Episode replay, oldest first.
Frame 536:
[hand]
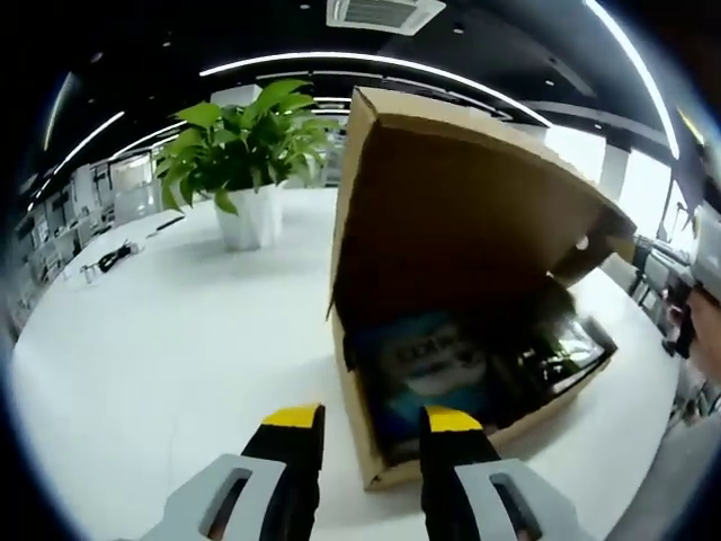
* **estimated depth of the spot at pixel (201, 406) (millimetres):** 174
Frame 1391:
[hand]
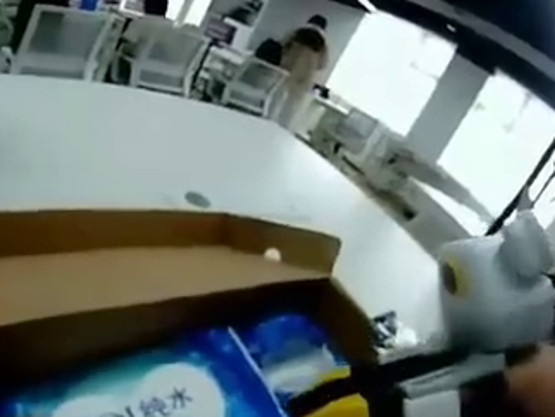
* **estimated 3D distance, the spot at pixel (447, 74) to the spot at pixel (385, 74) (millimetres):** 946
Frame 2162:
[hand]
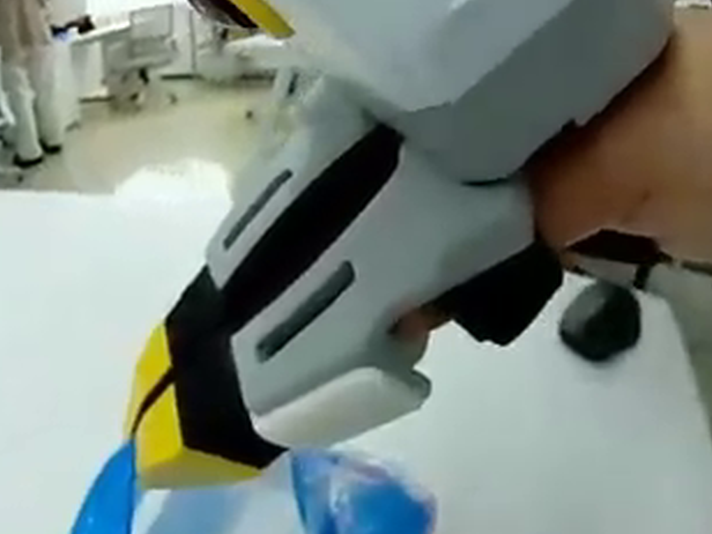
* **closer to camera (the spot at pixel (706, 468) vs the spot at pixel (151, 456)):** spot at pixel (151, 456)
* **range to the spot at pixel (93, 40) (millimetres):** 3420
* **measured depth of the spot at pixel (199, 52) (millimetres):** 3895
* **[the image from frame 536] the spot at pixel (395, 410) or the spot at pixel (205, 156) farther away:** spot at pixel (205, 156)
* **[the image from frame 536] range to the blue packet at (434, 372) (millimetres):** 195
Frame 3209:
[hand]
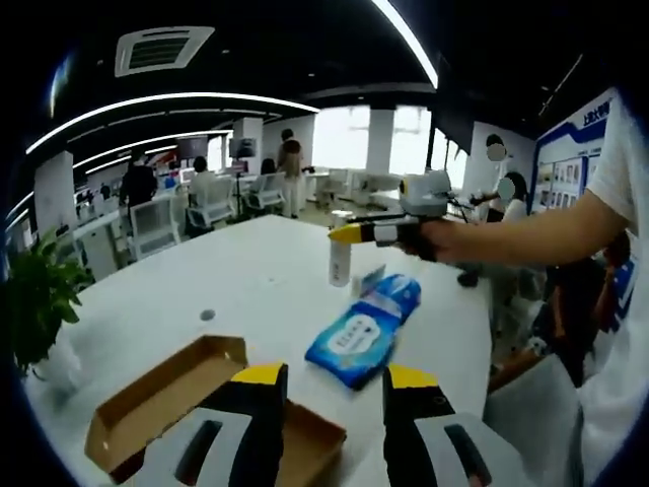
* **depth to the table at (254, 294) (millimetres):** 535
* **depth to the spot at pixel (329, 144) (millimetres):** 4761
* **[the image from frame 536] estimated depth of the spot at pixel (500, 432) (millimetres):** 113
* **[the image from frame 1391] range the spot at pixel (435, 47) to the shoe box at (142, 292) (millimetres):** 5513
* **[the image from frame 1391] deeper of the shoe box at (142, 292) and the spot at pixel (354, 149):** spot at pixel (354, 149)
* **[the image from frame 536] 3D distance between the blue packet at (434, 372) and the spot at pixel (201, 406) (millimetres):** 230
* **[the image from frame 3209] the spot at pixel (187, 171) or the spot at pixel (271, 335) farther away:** spot at pixel (187, 171)
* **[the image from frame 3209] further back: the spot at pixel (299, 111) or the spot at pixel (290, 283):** spot at pixel (299, 111)
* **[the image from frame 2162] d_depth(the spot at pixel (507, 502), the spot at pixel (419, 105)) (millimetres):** 177
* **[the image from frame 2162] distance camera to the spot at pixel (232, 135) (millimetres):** 3112
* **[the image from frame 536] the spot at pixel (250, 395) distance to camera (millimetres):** 198
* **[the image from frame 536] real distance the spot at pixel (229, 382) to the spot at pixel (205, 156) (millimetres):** 357
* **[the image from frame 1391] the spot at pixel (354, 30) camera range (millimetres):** 5251
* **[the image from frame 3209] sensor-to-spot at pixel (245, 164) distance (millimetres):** 3246
